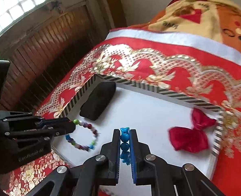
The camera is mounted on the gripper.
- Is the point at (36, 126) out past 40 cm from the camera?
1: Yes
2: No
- 2
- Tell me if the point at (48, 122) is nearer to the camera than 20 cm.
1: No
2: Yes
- 2
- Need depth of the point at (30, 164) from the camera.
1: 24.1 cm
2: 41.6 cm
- 1
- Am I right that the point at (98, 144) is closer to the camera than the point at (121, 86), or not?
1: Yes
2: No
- 1
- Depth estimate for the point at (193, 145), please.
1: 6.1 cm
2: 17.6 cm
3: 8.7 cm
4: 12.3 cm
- 2
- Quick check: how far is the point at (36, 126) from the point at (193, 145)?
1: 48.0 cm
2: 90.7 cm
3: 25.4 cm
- 3
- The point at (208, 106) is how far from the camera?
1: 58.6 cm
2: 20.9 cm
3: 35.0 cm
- 2
